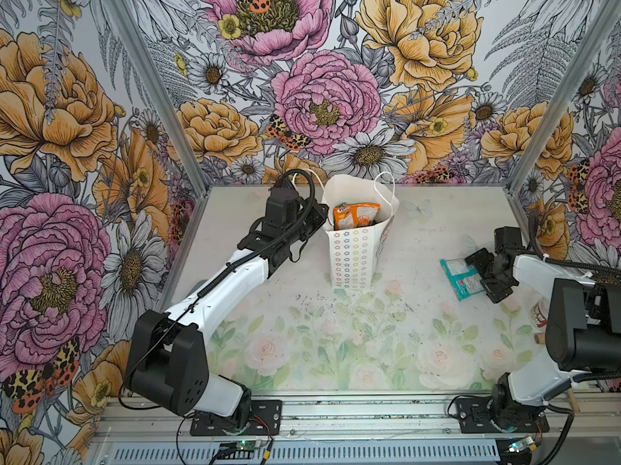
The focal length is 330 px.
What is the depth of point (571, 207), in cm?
97.4
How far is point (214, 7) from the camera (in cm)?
81.8
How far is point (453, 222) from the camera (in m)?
1.178
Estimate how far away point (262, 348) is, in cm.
86.1
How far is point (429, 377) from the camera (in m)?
0.816
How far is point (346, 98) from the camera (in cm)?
100.6
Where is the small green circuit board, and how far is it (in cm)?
(251, 445), 71.9 cm
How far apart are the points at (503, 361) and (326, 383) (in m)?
0.456
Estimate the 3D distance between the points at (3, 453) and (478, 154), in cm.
136.9
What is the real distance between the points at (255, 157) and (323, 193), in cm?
45.0
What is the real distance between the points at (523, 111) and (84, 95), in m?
1.183
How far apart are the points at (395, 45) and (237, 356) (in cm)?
93.0
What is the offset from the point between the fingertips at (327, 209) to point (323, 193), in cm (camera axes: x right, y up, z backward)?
-1.0, 4.3, -0.5
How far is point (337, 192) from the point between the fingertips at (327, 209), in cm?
11.5
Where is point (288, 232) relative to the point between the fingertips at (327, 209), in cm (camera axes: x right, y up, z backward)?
-5.9, -4.7, 24.2
